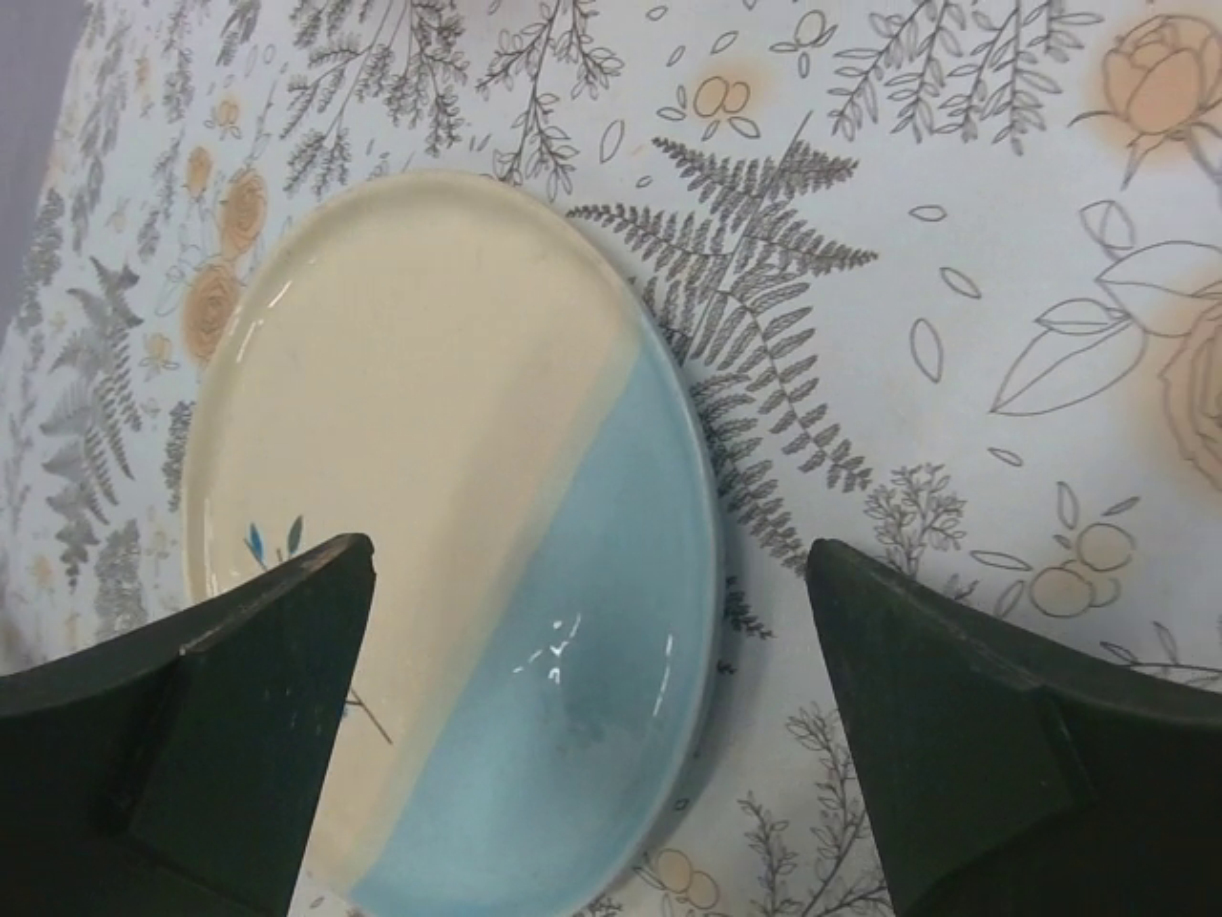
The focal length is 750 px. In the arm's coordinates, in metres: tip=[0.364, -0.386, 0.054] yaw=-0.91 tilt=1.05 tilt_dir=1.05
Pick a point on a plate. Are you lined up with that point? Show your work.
Plate: at (440, 381)
Going straight down, the gripper lands at: (660, 549)
Gap right in the picture ~ -0.071 m
Gap up in the picture ~ 0.045 m
Picture right, in the arm's axes = (cos(yaw), sin(yaw)) = (cos(-0.91), sin(-0.91)) = (0.614, -0.790)
Picture up, in the arm's axes = (-sin(yaw), cos(yaw)) = (0.790, 0.614)
Move = gap right * picture right + gap up * picture up = -0.071 * (0.614, -0.790) + 0.045 * (0.790, 0.614) = (-0.008, 0.084) m
New position = tip + move = (0.364, -0.386) + (-0.008, 0.084) = (0.356, -0.302) m
Length of the move = sqrt((-0.008)**2 + 0.084**2) = 0.084 m
Lined up (within 0.02 m)? 0.084 >= 0.02, so no
